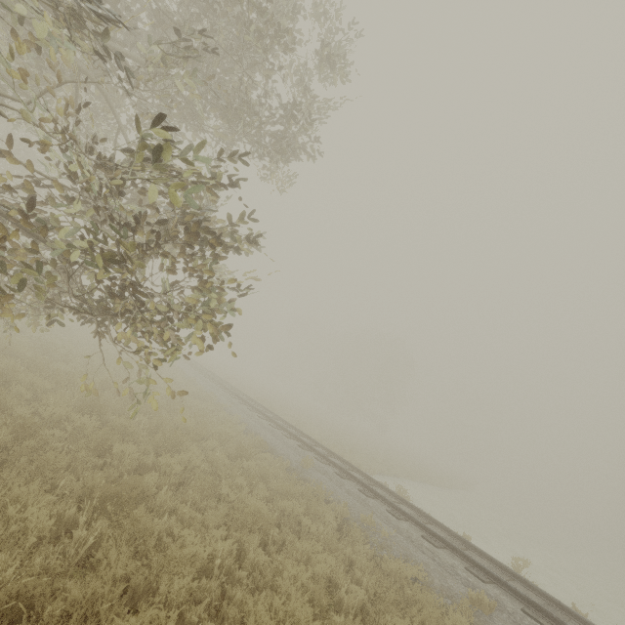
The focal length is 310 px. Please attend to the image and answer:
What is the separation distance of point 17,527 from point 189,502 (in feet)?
9.64

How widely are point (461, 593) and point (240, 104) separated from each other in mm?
11877

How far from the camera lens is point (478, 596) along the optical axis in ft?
20.9

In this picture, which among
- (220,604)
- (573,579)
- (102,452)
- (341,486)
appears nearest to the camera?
(220,604)

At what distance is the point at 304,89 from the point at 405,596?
448 inches

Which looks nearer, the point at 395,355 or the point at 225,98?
the point at 225,98

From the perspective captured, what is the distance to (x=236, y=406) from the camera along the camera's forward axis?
17250 millimetres

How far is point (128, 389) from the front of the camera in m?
4.87

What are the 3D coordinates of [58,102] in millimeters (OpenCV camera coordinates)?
(-2561, -2119, 3146)

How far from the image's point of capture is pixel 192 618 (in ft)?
11.9

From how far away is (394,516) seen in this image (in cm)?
939

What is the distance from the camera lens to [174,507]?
5.98 meters

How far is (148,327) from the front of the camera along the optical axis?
16.4 ft

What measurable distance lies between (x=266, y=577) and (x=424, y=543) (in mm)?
5478

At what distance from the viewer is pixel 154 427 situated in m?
8.77

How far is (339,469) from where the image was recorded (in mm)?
12000

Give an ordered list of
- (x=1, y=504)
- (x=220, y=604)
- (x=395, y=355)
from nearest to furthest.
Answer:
(x=1, y=504)
(x=220, y=604)
(x=395, y=355)

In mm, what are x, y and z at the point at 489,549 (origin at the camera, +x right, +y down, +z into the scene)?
(8455, 11296, 14906)

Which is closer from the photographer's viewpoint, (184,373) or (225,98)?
(225,98)

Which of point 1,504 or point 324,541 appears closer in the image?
point 1,504

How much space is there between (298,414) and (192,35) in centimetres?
2644
